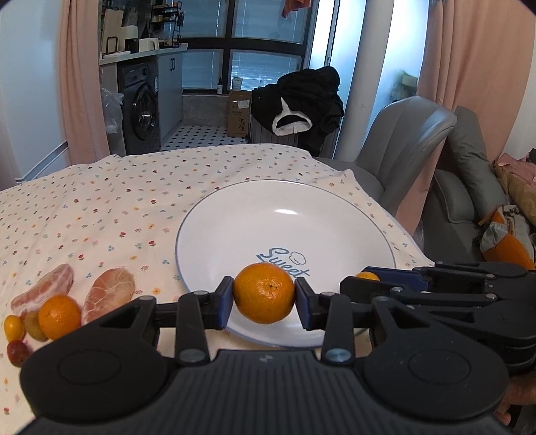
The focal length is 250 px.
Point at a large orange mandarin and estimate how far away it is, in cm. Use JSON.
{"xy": [264, 293], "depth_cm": 13.2}
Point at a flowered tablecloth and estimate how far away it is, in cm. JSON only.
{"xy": [100, 207], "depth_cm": 28.8}
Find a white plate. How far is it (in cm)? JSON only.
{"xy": [234, 214], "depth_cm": 27.6}
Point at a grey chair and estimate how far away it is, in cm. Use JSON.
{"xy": [402, 147], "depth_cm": 91.4}
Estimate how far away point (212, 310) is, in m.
0.104
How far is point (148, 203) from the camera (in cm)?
30.6
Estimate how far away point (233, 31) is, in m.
2.013
